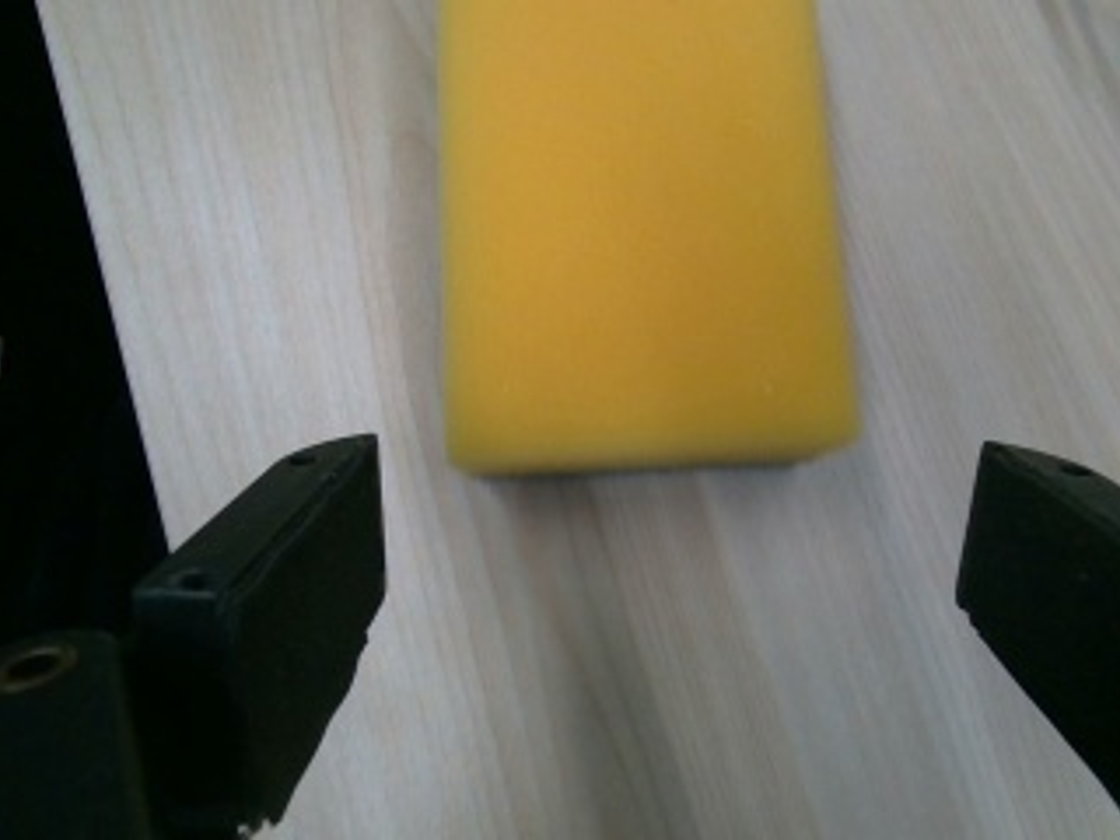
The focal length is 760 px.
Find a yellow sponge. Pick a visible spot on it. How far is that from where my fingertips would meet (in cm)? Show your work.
Where the fingertips would meet: at (656, 478), depth ≈ 11.2 cm
Yellow sponge: at (645, 341), depth ≈ 12.9 cm
Ahead = object depth - fingertip depth = 12.9 - 11.2 = 1.7 cm
Right of the fingertips ≈ 0.0 cm
Down from the fingertips ≈ -2.2 cm
Straight-line distance = √(ahead² + right² + down²) = √(1.7² + 0.0² + (-2.2)²) = 2.8 cm
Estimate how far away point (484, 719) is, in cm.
15.1
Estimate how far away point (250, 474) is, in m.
0.156
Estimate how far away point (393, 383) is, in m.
0.160
